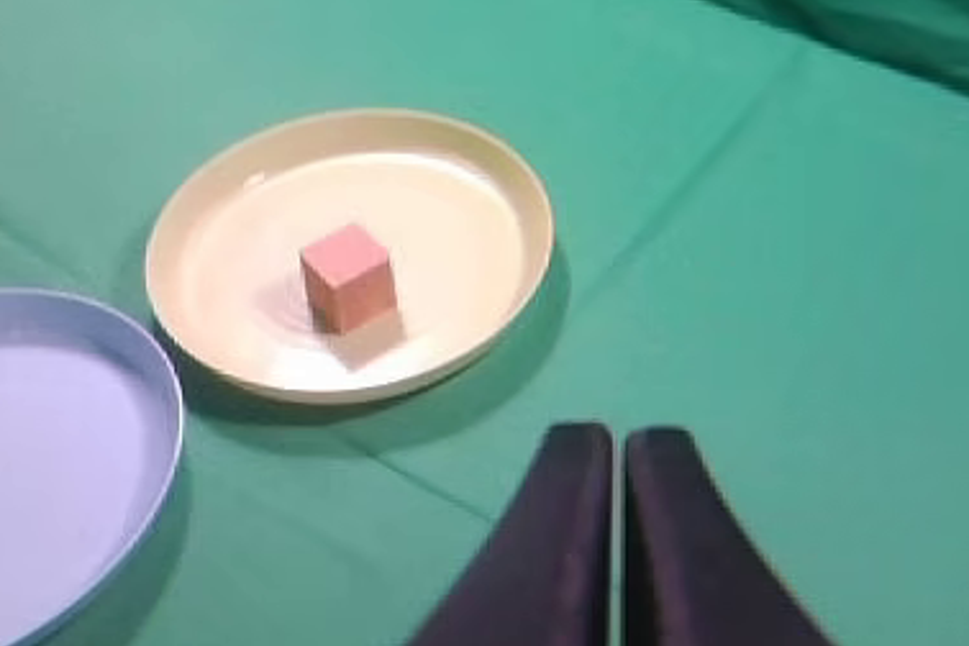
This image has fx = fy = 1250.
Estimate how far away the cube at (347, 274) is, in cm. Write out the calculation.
Actual size ≈ 4.1 cm
Edge pixels: (329, 237), (370, 320)
Size in pixels = sqrt((370 - 329)^2 + (320 - 237)^2) = 93 px
Distance = focal length * actual size / size in pixels = 1250 * 4.1 / 93 = 55.1 cm
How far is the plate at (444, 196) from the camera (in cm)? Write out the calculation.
Actual size ≈ 18.4 cm
Edge pixels: (147, 256), (549, 256)
Size in pixels = 549 - 147 = 402 px
Distance = focal length * actual size / size in pixels = 1250 * 18.4 / 402 = 57.2 cm
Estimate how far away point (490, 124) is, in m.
0.68
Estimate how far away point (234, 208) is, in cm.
62.3
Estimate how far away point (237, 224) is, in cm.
61.7
